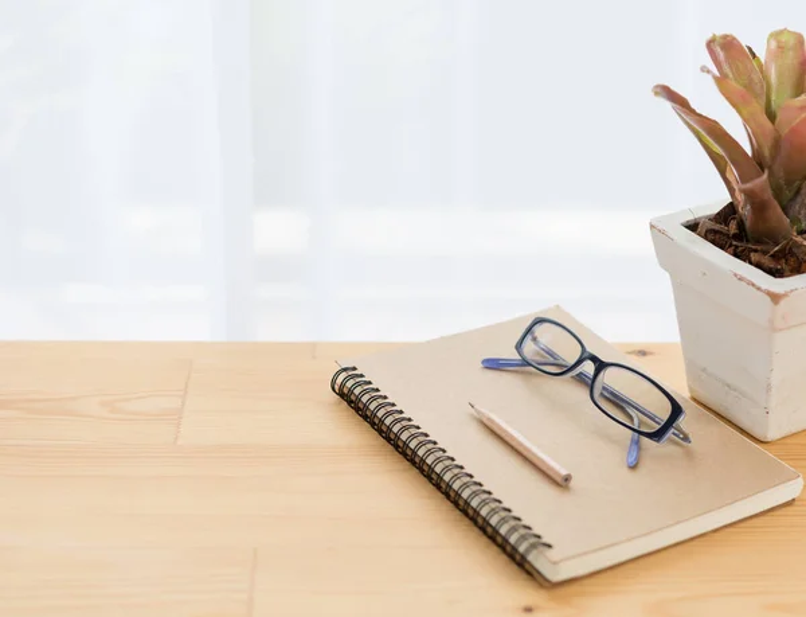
width across the spiral notebook near column 572, row 440 = 0.125 m.
the metal spiral binding near column 438, row 467 est. width = 0.016 m.
